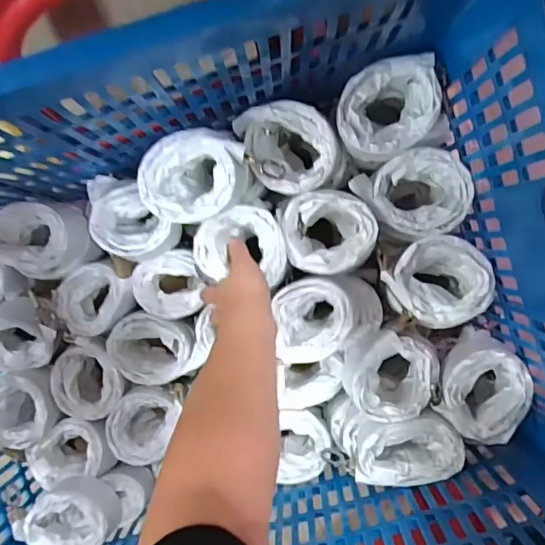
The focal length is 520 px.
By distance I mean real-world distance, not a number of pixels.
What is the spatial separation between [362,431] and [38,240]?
467mm

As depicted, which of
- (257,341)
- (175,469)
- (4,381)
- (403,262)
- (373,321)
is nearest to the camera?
(175,469)

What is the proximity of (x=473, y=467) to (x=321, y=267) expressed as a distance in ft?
0.907

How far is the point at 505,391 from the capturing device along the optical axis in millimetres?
551

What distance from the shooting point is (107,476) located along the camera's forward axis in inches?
26.64

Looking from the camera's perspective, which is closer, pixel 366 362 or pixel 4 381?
pixel 366 362

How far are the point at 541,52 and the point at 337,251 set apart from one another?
263 mm

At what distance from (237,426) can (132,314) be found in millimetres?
345

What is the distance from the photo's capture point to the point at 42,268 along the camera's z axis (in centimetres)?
59.6

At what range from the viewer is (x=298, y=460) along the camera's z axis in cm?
66.8

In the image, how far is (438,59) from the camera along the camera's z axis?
1.653 ft

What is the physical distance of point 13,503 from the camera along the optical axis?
673 millimetres

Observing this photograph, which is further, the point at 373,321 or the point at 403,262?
the point at 373,321

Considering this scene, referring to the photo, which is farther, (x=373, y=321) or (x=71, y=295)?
(x=71, y=295)

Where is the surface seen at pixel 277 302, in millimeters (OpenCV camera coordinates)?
(5, 33, 561)

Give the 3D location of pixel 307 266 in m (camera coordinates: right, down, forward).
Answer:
(0.037, -0.006, 0.557)

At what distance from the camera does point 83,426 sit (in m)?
0.673

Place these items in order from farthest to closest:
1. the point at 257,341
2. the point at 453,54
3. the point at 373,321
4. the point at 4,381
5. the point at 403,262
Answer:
the point at 4,381, the point at 373,321, the point at 403,262, the point at 453,54, the point at 257,341

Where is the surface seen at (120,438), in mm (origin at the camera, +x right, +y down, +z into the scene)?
(-196, 213, 669)

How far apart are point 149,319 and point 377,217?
30.8 centimetres

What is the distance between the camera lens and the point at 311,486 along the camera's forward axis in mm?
640

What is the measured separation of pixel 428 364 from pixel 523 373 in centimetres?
9.5

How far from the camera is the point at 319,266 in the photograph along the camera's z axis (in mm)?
547
